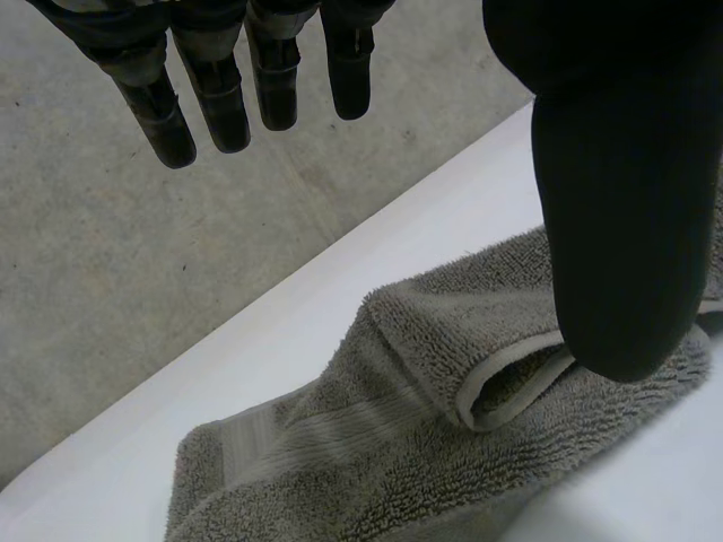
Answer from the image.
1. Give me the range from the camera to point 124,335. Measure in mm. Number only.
610
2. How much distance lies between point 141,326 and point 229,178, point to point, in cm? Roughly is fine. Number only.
24
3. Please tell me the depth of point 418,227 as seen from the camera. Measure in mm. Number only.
552
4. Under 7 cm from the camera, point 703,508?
nope
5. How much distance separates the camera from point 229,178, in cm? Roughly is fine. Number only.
64
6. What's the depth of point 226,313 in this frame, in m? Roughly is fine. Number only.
0.66
